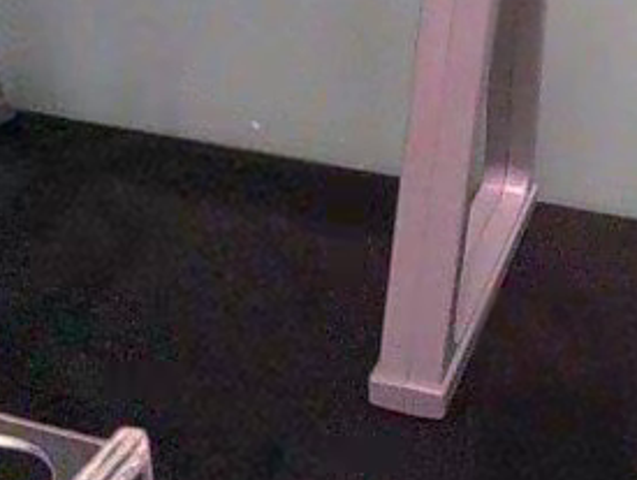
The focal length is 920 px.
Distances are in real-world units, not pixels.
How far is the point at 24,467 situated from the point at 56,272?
0.11m

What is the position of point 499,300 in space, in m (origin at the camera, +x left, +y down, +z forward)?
(-0.072, 0.024, 0.356)

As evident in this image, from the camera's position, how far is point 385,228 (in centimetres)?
40.7

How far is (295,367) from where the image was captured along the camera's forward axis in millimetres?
321

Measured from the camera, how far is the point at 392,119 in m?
0.45

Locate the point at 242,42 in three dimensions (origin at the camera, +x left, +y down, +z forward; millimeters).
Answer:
(36, -98, 465)

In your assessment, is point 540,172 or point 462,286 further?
point 540,172

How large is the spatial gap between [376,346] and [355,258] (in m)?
0.06

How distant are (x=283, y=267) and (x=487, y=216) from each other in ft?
0.29

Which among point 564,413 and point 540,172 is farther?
point 540,172

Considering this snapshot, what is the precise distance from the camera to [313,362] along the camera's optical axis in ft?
1.06

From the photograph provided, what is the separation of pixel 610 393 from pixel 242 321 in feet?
0.45

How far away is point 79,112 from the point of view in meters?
0.52

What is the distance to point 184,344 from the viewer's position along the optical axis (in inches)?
13.13

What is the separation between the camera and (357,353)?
1.071 feet

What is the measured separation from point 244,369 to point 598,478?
0.12 metres

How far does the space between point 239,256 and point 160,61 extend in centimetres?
14.8

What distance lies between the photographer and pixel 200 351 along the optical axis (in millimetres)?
329

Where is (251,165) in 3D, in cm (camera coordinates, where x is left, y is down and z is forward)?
(3.2, -3.7, 46.3)

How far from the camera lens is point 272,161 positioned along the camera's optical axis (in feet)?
1.54
